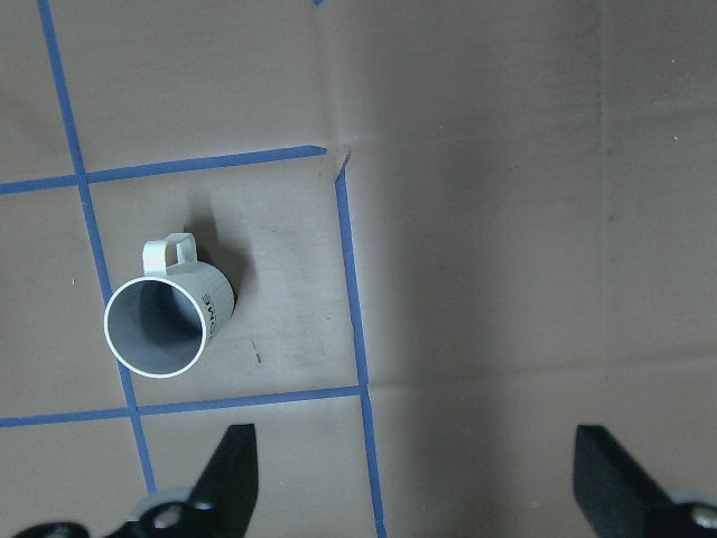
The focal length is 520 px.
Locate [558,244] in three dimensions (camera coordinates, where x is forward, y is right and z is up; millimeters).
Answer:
(483, 183, 24)

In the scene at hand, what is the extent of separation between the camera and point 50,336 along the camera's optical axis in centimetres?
52.0

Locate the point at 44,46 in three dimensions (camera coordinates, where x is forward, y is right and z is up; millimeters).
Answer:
(459, -281, 199)

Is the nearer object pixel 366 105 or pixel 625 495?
pixel 625 495

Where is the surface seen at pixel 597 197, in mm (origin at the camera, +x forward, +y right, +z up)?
(472, 215, 66)

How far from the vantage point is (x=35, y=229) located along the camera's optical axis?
19.53 inches

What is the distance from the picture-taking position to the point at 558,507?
1.783 feet

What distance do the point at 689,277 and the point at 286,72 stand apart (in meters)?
0.416

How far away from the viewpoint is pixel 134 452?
545mm

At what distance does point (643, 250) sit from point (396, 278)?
231mm

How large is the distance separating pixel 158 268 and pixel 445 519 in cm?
38.9

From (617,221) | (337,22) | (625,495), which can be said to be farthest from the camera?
(617,221)

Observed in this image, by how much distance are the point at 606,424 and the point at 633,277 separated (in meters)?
0.152

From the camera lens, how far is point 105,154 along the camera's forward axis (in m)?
0.479

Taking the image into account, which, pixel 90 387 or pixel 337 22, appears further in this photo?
pixel 90 387

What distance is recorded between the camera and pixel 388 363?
0.514 metres

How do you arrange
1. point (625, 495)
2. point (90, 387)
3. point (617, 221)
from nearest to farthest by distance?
point (625, 495) → point (617, 221) → point (90, 387)

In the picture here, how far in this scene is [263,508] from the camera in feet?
1.820

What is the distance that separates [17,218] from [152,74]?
0.192m

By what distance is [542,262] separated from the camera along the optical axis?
1.597 feet

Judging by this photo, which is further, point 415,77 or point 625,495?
point 415,77

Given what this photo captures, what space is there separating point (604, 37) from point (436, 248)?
9.04 inches

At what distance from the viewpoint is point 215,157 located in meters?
0.476
